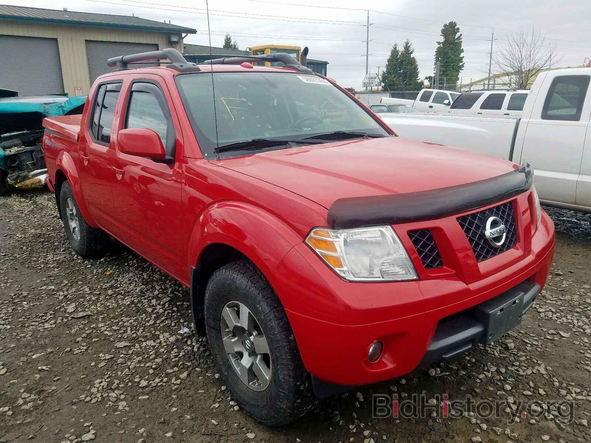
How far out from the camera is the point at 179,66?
3.00 meters

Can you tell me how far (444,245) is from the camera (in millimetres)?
1822

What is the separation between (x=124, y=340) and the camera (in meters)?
3.11

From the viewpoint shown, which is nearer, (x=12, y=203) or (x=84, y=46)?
(x=12, y=203)

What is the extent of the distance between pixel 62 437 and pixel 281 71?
2734 mm

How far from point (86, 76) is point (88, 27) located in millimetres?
2146

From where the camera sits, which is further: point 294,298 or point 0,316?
point 0,316

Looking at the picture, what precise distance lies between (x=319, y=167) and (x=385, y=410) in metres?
1.30

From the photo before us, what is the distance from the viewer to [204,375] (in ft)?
8.77

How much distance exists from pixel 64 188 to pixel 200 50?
2474cm

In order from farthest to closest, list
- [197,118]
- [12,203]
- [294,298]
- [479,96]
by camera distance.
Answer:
[479,96] > [12,203] > [197,118] > [294,298]

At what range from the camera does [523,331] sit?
303 cm

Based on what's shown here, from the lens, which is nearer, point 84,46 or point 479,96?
point 479,96

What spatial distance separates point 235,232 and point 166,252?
1015 millimetres

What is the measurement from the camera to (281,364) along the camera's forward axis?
75.2 inches

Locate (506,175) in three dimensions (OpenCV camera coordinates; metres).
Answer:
(1.03, -0.22, 2.17)

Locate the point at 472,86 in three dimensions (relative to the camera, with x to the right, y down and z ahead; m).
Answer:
(14.72, -11.25, 36.84)

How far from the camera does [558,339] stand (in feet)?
9.61

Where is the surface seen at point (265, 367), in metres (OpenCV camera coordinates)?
(-0.15, 0.70, 2.12)

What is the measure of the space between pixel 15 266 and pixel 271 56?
3404mm

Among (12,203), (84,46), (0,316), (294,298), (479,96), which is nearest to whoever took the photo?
(294,298)

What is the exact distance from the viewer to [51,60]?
18531mm

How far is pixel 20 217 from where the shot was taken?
674 cm
